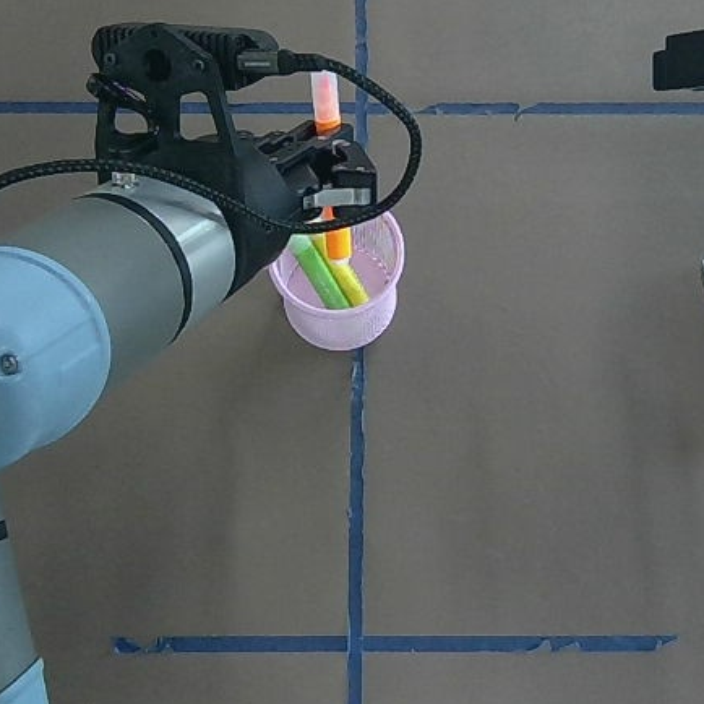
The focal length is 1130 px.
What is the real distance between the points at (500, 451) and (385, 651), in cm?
15.5
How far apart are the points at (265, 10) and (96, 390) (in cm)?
56.3
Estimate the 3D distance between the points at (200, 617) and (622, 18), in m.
0.566
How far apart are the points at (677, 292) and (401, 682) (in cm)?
34.1
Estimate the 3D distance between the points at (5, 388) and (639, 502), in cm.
52.4
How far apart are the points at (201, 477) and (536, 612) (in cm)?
24.7
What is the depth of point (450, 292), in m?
0.847
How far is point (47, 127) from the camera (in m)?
0.889
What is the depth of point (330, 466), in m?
0.796
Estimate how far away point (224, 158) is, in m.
0.509
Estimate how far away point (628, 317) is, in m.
0.839
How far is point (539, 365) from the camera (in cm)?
82.5
